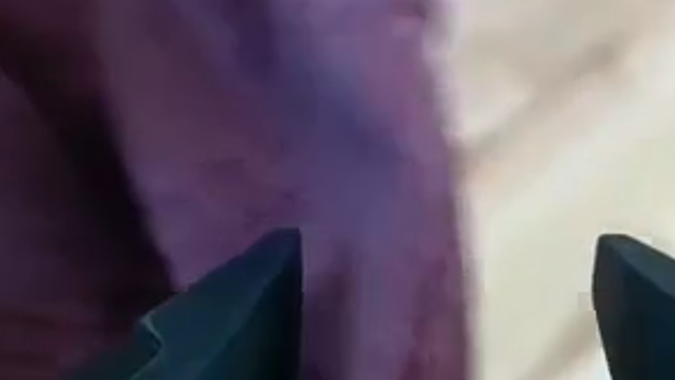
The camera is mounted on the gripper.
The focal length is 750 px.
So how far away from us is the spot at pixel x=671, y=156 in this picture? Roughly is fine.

~39 cm

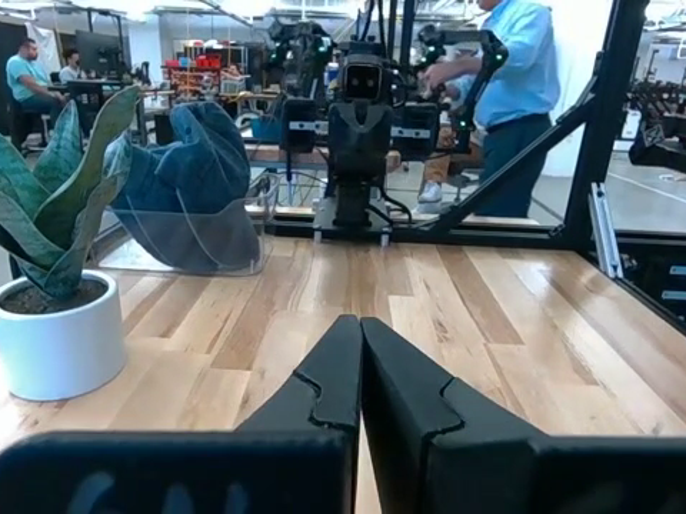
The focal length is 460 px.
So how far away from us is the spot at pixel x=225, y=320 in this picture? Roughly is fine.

~50 cm

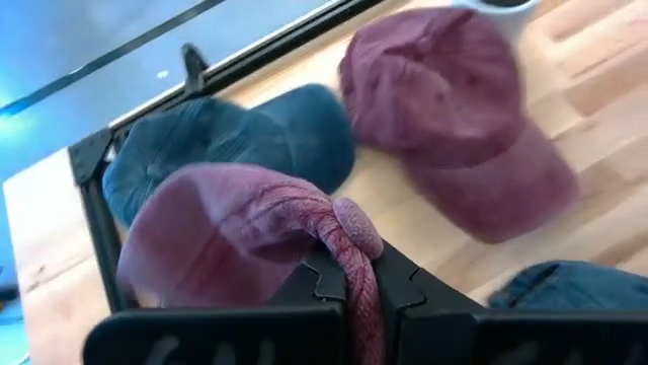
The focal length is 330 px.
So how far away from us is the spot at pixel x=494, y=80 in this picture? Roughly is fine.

~31 cm

